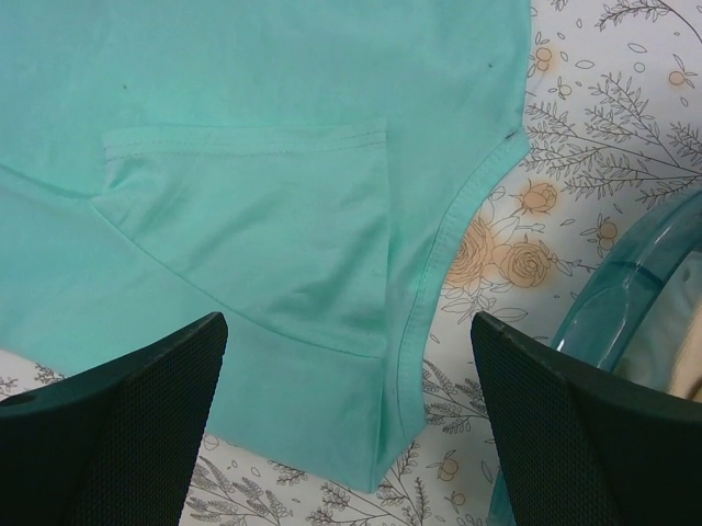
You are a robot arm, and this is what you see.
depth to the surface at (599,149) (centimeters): 24.9
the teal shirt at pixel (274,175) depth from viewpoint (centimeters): 25.0
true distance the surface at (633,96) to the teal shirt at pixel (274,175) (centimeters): 21.4
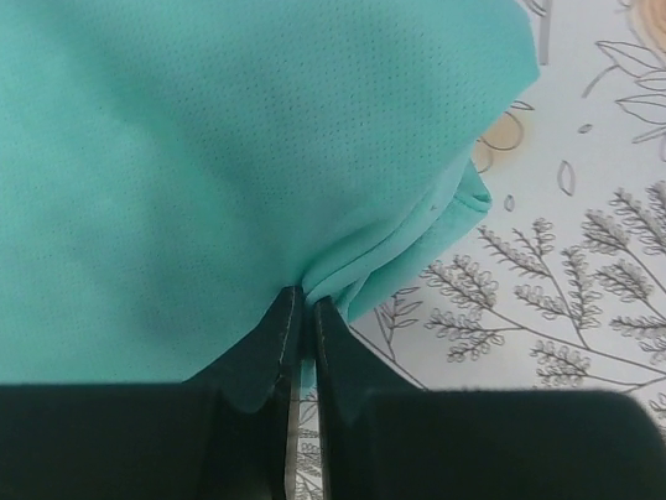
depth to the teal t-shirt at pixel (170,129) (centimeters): 14.5
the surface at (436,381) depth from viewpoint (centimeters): 15.9
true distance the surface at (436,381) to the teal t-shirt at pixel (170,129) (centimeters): 11.6
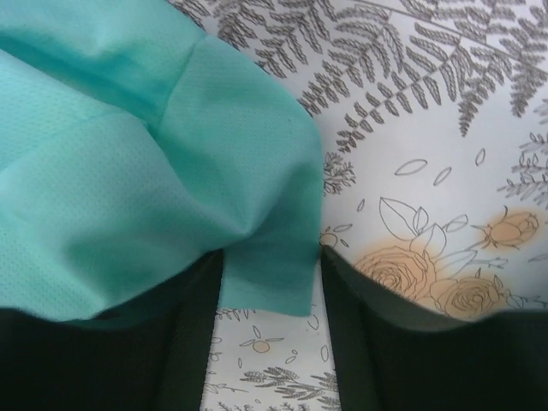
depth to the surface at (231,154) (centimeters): 11.8
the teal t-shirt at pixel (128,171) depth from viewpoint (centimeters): 9.9
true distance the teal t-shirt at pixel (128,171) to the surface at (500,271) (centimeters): 16.1
